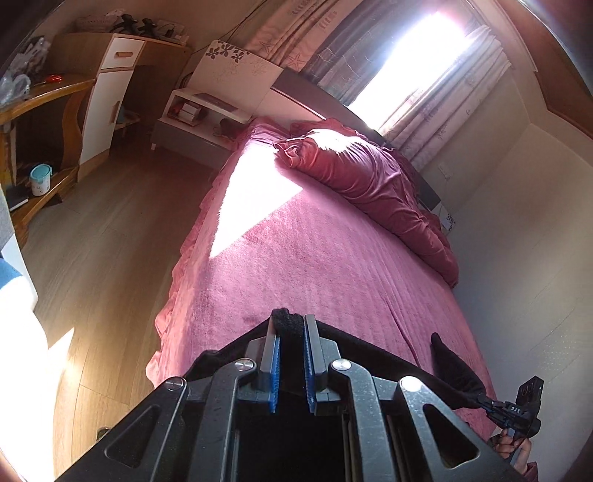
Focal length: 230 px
the white nightstand observed depth ... 122 cm.
nearer the camera, point <295, 350> or the wood floor near <111, 240> ... Point <295, 350>.
distance between point <237, 237> and point <433, 104> ... 195 cm.
pink bed position in the image ... <334, 260>
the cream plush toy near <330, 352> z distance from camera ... Not in view.
